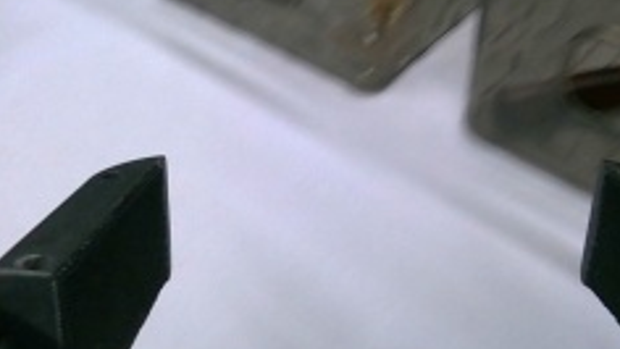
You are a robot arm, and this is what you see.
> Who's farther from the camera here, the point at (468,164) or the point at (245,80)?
In terms of distance to the camera, between the point at (468,164) and the point at (245,80) the larger belongs to the point at (245,80).
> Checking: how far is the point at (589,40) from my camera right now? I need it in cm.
The point at (589,40) has a depth from the camera of 15.5 cm.
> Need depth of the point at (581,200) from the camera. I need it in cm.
The range from the camera to the point at (581,200) is 19.1 cm.
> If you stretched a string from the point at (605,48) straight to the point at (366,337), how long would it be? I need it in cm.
The distance of the point at (605,48) from the point at (366,337) is about 16.3 cm.
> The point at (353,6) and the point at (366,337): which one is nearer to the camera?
Comparing the point at (353,6) with the point at (366,337), the nearer to the camera is the point at (366,337).
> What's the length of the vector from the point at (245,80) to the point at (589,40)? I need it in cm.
The real-world distance between the point at (245,80) and the point at (589,40) is approximately 14.3 cm.
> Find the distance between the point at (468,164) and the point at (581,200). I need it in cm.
The straight-line distance between the point at (468,164) and the point at (581,200) is 3.9 cm.
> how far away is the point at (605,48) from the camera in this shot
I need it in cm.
The z-distance from the camera to the point at (605,48) is 23.6 cm.
